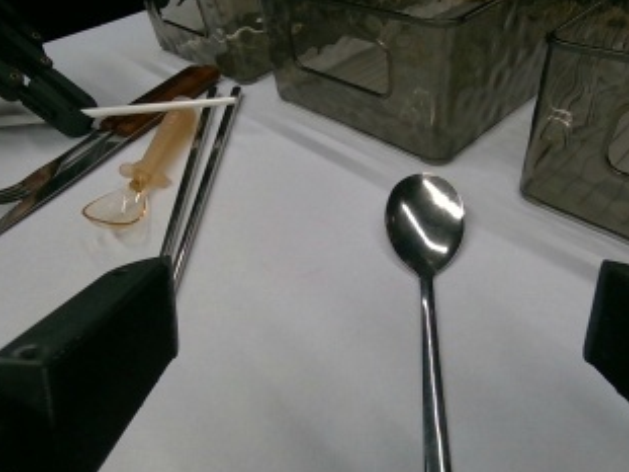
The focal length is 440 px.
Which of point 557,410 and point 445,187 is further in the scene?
point 445,187

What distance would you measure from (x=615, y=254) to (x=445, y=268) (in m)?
0.072

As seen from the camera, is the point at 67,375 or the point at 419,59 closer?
the point at 67,375

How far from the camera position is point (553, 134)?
0.185m

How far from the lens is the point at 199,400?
162 mm

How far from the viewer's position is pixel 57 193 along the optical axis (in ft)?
0.905

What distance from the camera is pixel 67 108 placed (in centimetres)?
30.7

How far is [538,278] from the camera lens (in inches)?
6.98

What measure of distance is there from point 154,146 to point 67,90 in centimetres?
9.1

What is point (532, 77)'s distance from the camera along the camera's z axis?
263mm

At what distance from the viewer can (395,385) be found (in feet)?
0.506

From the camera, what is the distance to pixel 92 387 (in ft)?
0.220

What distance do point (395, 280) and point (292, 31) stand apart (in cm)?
17.3

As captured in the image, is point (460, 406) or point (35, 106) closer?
point (460, 406)

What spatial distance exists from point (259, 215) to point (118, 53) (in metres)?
0.320

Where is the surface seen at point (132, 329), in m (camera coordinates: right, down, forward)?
(-0.031, 0.016, 0.077)

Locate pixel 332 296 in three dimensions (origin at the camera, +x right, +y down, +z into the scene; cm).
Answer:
(0.8, 2.6, 18.7)

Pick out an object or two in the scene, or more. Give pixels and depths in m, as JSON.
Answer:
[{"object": "metal spoon", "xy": [425, 280], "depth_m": 0.183}]
